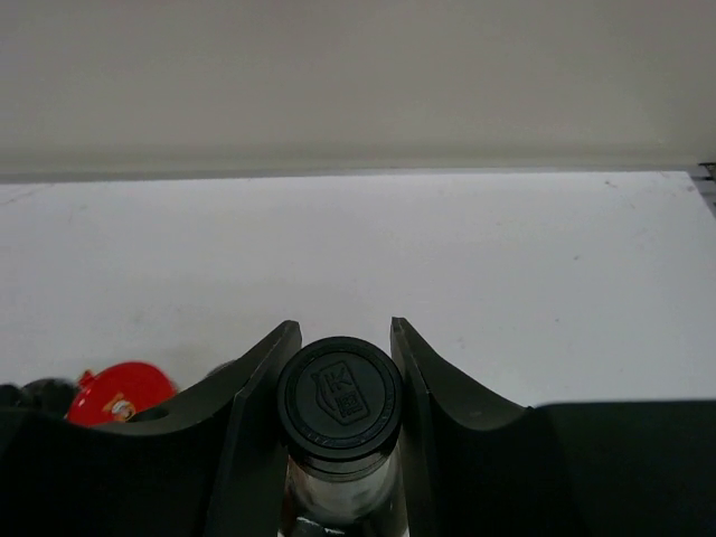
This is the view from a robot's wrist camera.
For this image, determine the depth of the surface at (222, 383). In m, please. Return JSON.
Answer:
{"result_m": 0.091}
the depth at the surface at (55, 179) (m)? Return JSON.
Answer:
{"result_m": 0.589}
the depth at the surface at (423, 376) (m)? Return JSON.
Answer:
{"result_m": 0.093}
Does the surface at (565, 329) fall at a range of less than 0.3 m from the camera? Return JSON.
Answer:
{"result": false}
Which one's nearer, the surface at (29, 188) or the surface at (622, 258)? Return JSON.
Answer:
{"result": "surface at (622, 258)"}
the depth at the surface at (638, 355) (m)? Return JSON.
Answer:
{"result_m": 0.433}
